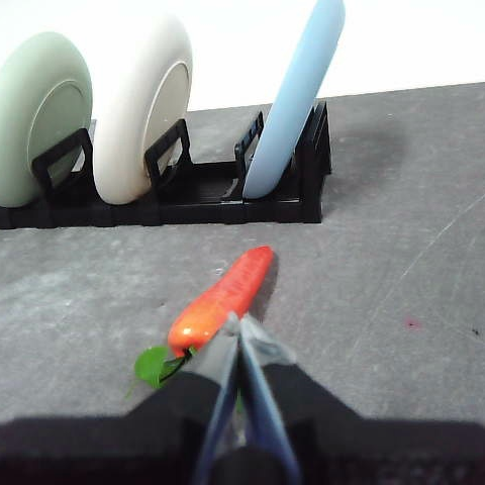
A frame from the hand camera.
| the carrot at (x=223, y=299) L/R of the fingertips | left |
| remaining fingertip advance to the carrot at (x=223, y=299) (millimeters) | 153 |
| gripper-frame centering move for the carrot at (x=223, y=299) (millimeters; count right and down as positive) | (-11, 74) |
